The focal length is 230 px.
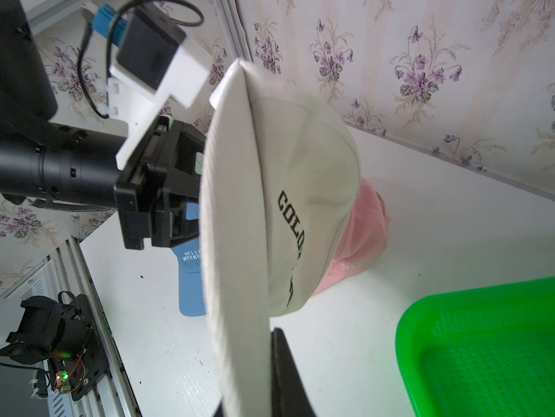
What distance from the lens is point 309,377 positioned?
1.178ft

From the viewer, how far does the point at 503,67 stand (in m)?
0.390

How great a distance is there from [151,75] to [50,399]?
613mm

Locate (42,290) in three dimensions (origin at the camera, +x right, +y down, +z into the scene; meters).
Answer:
(-0.608, 0.197, 0.556)

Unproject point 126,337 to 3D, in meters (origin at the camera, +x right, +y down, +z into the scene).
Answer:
(-0.306, 0.242, 0.449)

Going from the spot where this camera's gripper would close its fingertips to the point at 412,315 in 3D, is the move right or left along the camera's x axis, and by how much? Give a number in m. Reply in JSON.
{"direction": "right", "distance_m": 0.167}

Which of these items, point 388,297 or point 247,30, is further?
point 247,30

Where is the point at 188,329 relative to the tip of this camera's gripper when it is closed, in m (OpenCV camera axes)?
(-0.164, 0.164, 0.338)

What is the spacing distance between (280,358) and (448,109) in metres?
0.568

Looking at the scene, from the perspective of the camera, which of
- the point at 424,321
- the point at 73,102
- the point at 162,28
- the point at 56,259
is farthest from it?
the point at 56,259

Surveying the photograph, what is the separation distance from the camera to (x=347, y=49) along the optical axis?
1.769 ft

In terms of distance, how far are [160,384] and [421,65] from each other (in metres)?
0.721

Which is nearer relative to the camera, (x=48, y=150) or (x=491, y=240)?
(x=48, y=150)

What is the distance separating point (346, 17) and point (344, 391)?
2.082 ft

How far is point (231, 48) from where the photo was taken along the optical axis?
73.9cm

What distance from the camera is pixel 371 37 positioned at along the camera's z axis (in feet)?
1.609

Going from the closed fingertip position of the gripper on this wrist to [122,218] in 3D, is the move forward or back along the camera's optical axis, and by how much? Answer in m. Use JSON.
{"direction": "forward", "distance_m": 0.061}

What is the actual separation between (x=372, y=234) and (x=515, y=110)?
305mm

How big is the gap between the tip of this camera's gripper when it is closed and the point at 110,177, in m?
0.153

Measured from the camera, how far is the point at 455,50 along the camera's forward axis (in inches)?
16.42

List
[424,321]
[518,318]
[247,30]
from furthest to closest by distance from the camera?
[247,30] → [518,318] → [424,321]

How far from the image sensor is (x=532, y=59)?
1.197 feet

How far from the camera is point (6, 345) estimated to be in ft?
1.054

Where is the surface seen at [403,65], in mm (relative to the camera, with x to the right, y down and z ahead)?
(248, -265, 484)

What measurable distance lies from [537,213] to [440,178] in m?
0.142

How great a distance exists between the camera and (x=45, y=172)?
154mm

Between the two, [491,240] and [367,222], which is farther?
[491,240]
